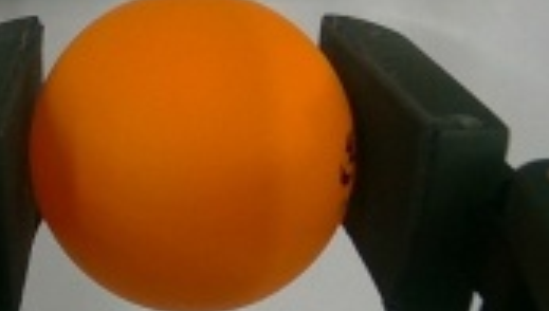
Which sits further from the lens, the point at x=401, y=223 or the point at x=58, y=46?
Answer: point at x=58, y=46
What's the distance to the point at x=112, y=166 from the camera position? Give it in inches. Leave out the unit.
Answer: 3.1
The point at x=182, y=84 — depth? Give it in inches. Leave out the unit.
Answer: 3.2
